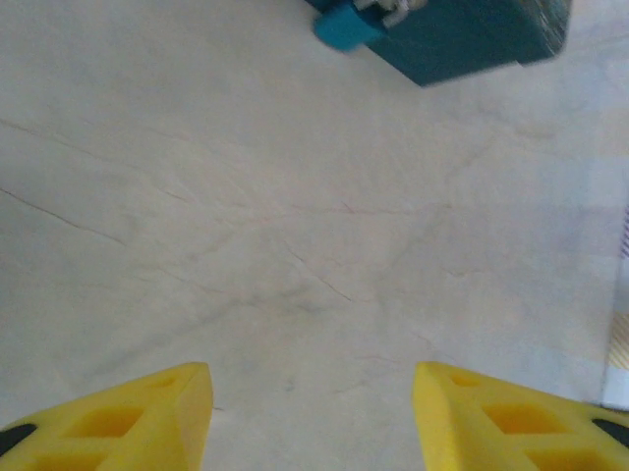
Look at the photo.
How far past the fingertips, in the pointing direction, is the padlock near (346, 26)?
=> I'd say 5 in.
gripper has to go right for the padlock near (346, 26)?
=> Yes
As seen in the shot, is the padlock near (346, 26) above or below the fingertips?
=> The padlock near (346, 26) appears above the fingertips in the shot.
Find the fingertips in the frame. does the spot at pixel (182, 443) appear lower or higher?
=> In the frame, the spot at pixel (182, 443) appears lower than the fingertips.
